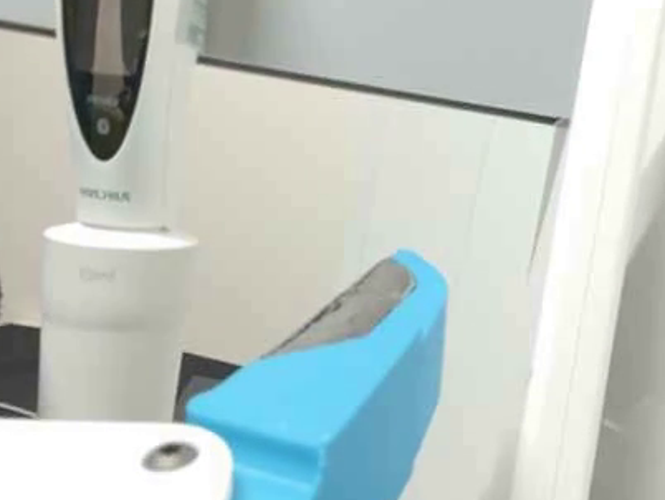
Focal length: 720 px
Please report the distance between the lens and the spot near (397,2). ~19.7 cm.
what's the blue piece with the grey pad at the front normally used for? gripping and holding things
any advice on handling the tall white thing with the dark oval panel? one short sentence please grip it gently around its white body and keep it upright, without pressing on the dark panel.
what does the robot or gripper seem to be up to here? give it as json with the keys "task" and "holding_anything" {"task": "unclear, maybe moving around near a white device on a dark surface", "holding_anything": "not that can be seen"}
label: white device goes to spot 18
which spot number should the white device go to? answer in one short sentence it should go to spot 18.
